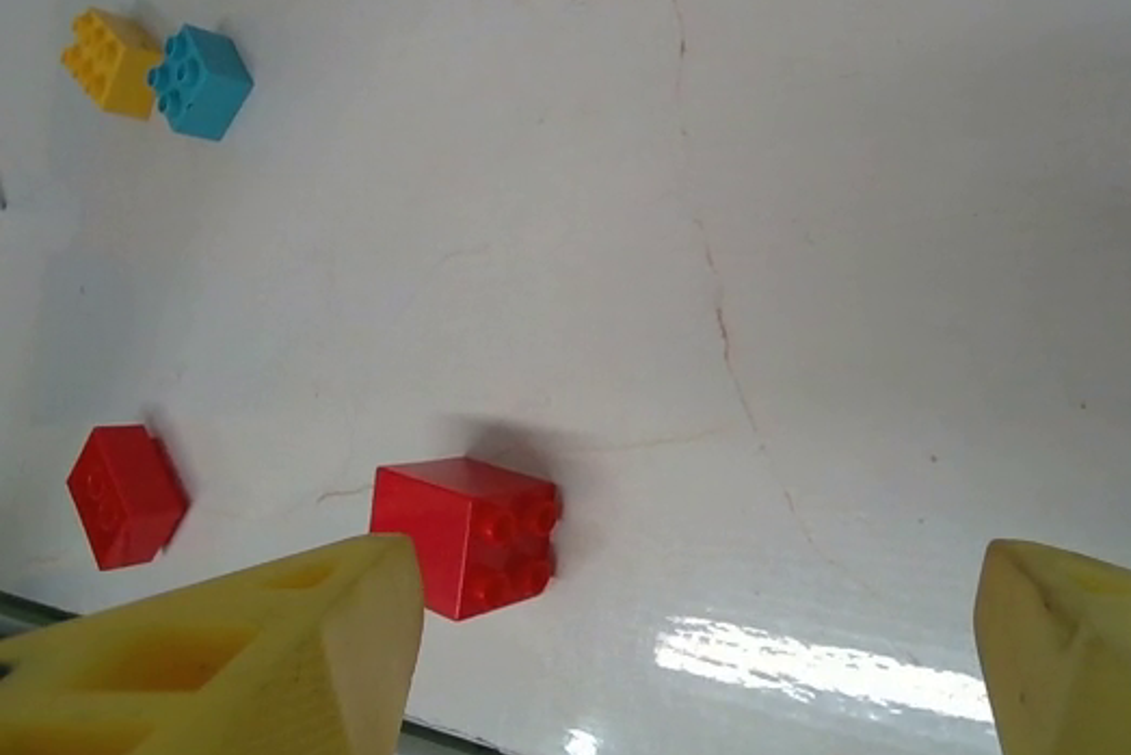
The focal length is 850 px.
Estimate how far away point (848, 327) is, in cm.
19.4
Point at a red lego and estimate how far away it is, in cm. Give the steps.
Location: (478, 520)
Edges: (371, 527), (551, 551)
Apparent size = √((551 − 371)² + (551 − 527)²) = 182 px
Actual size ≈ 4.9 cm
Depth = focal length × actual size / apparent size = 850 × 4.9 / 182 = 22.9 cm
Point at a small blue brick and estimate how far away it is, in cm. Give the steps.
Location: (204, 83)
Edges: (173, 129), (225, 37)
Apparent size = √((225 − 173)² + (129 − 37)²) = 106 px
Actual size ≈ 4.3 cm
Depth = focal length × actual size / apparent size = 850 × 4.3 / 106 = 34.5 cm
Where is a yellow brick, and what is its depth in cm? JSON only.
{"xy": [113, 55], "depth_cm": 36.4}
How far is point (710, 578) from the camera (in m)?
0.208
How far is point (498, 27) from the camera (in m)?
0.265
